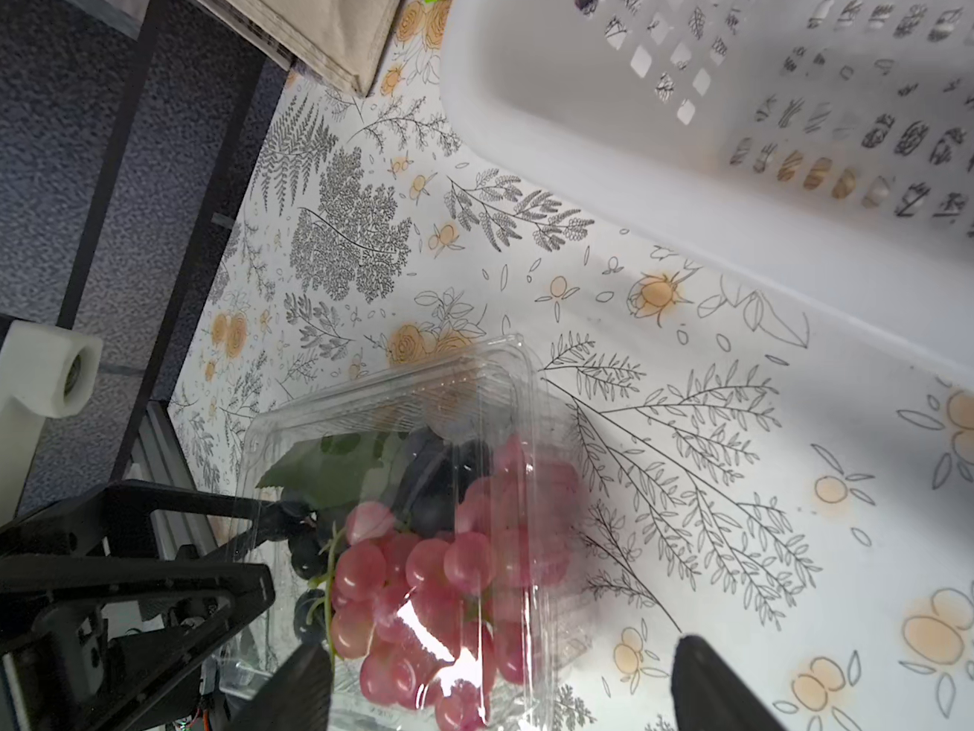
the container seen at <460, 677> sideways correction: 12 mm left.
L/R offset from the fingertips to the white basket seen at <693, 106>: 71 mm right.
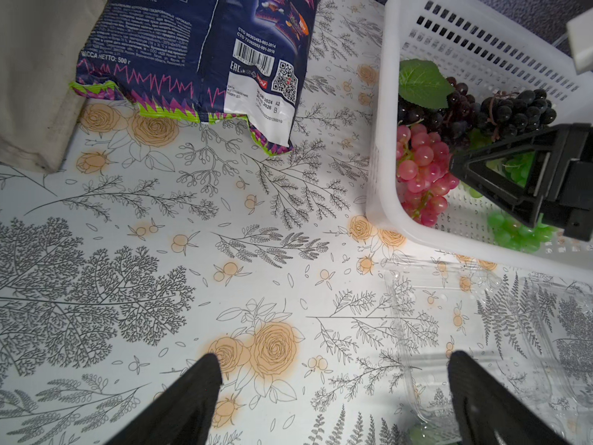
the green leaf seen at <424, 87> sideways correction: 105 mm right.
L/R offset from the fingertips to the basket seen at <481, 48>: 183 mm right.
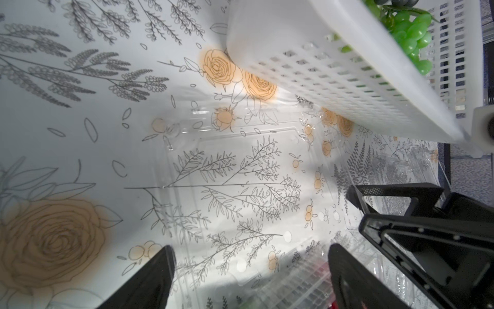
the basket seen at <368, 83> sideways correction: 73 mm right.
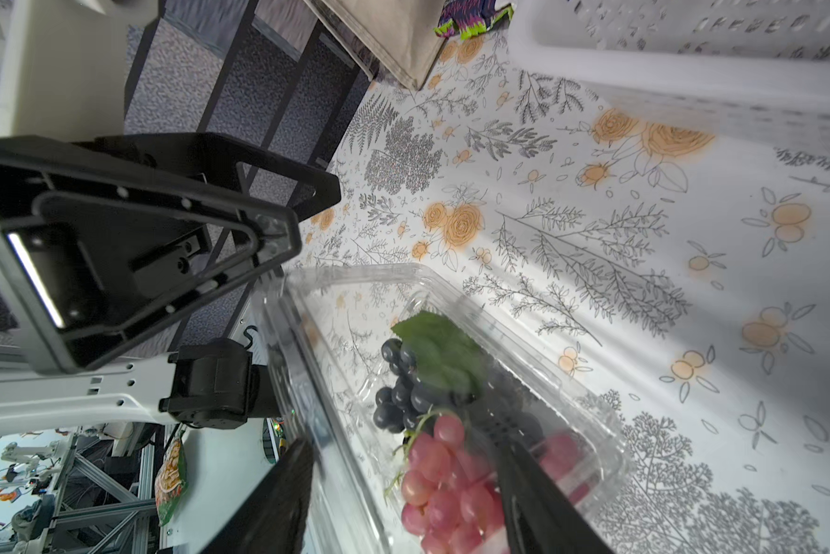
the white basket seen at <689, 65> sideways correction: 111 mm right.
